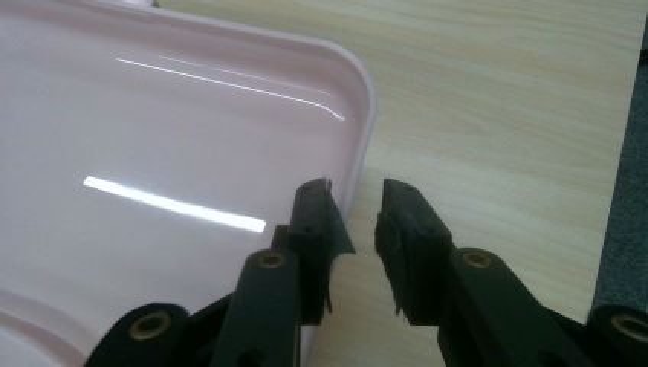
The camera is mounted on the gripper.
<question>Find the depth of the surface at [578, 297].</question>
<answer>191mm.</answer>
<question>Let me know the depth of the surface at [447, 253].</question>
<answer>75mm.</answer>
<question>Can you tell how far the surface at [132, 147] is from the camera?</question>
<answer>179mm.</answer>
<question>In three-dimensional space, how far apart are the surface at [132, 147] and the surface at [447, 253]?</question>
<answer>171mm.</answer>
